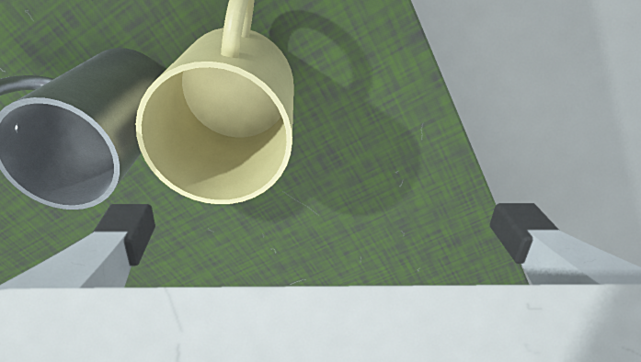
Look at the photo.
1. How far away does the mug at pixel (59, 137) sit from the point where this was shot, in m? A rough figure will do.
Approx. 0.27 m.
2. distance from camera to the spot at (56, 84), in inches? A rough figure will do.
Approx. 9 in.
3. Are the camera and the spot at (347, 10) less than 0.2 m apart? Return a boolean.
False
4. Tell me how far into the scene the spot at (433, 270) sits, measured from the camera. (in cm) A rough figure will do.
Approx. 42 cm.
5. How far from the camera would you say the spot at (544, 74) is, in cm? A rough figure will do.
Approx. 118 cm.
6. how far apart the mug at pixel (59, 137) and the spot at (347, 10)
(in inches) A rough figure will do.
Approx. 8 in.
